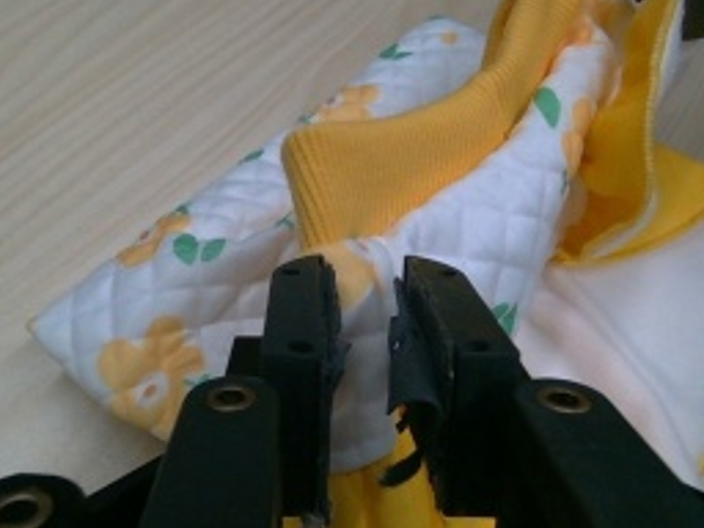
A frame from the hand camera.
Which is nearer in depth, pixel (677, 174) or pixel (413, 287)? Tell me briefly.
Between pixel (677, 174) and pixel (413, 287), the lens is nearest to pixel (413, 287).

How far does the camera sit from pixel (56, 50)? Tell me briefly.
The estimated depth of pixel (56, 50) from the camera is 23.3cm.

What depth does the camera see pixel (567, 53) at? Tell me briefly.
The estimated depth of pixel (567, 53) from the camera is 15.3cm.

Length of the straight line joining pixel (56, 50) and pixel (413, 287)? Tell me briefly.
Measured point to point, pixel (56, 50) and pixel (413, 287) are 20.8cm apart.

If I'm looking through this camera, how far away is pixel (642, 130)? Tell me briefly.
Along the camera's viewing axis, pixel (642, 130) is 14.6cm out.

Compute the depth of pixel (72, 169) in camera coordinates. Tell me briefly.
Pixel (72, 169) lies at roughly 20.5cm from the camera.

